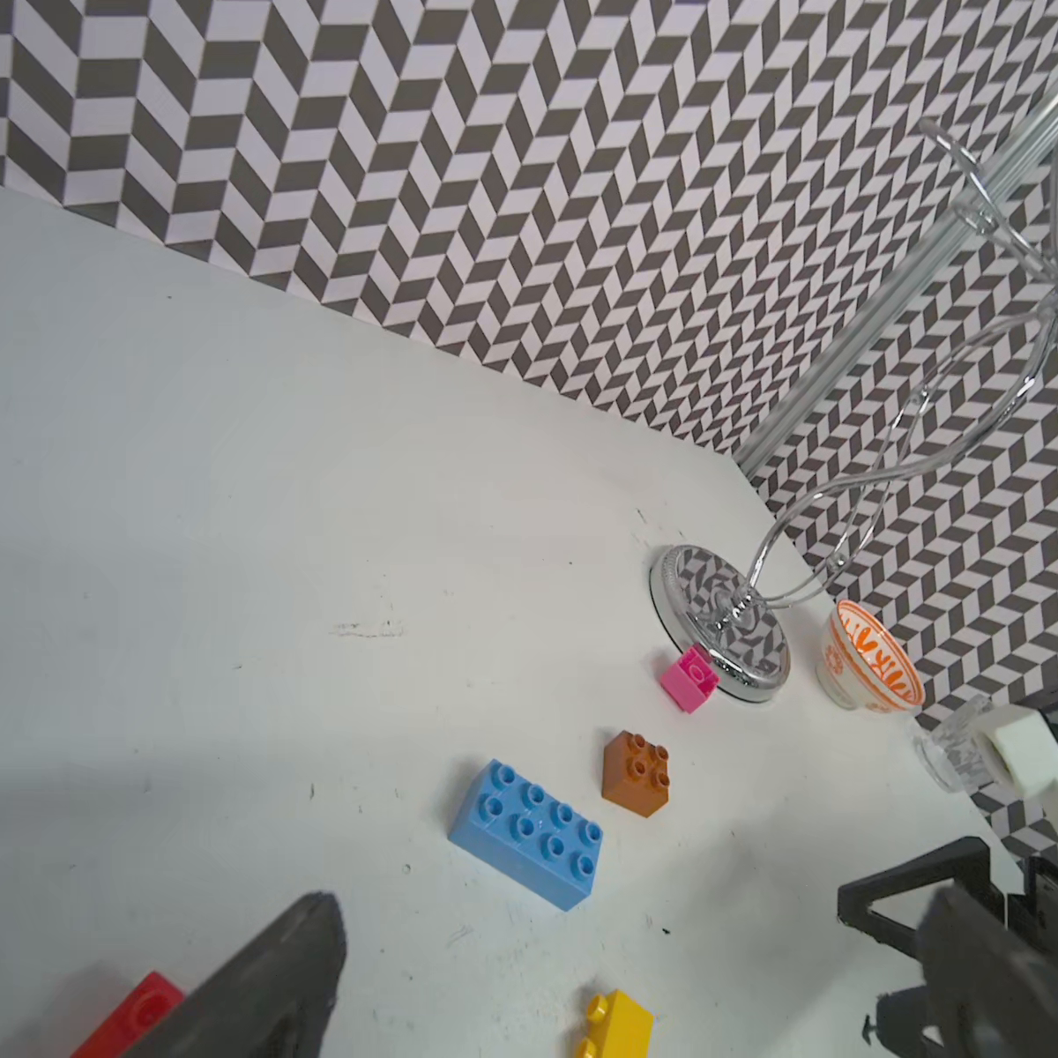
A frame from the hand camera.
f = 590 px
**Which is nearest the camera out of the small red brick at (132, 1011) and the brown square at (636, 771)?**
small red brick

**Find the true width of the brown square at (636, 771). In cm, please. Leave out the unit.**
3.7

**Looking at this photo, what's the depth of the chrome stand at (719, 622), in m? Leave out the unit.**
0.486

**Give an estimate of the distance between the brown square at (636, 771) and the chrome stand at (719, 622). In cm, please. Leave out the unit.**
19.2

